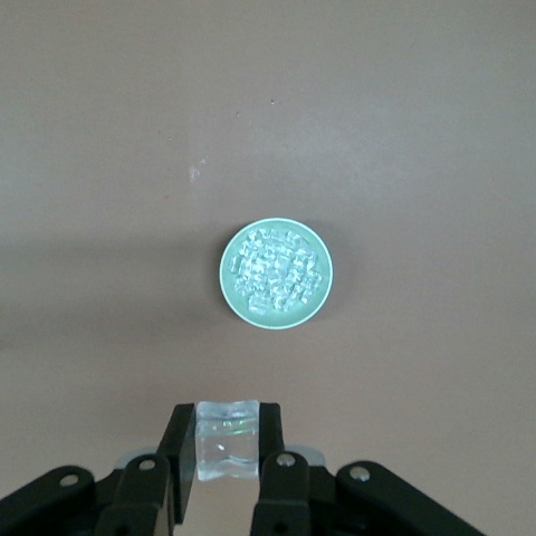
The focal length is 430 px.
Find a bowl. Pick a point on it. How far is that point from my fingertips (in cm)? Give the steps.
Where the fingertips would meet: at (226, 427), depth ≈ 16.4 cm
Bowl: at (228, 268), depth ≈ 53.4 cm
Ahead = object depth - fingertip depth = 53.4 - 16.4 = 37.0 cm
Right of the fingertips ≈ -2.2 cm
Down from the fingertips ≈ -6.1 cm
Total distance = sqrt(ahead^2 + right^2 + down^2) = sqrt(37.0^2 + (-2.2)^2 + (-6.1)^2) = 37.6 cm
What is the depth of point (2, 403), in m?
0.599
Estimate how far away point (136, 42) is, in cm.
51.8
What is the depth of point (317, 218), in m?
0.556
